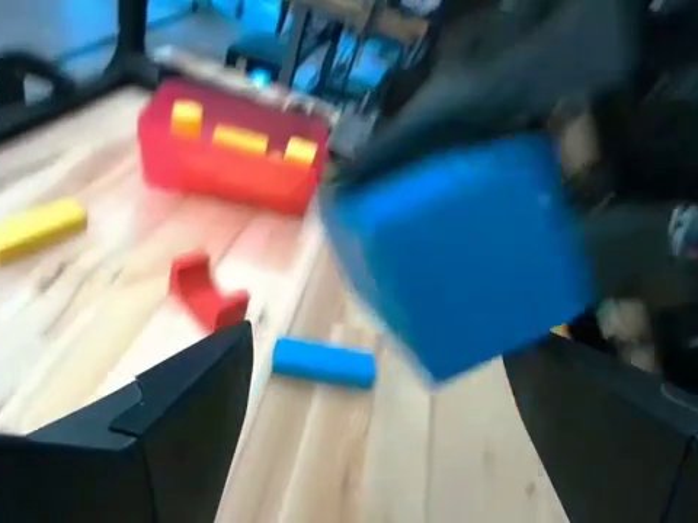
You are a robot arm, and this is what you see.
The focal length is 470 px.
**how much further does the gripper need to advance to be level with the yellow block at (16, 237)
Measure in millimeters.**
237 millimeters

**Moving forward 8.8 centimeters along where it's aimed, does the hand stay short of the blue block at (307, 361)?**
Yes

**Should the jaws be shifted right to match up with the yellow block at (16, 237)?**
No

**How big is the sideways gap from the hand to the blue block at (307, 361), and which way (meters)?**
0.029 meters left

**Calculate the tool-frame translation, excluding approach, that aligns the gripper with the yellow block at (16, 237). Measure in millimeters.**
247 millimeters left; 43 millimeters down

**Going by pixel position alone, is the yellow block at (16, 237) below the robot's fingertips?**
No

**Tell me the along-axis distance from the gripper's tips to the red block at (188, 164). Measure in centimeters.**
36.6 centimeters

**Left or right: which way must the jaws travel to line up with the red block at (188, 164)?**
Left

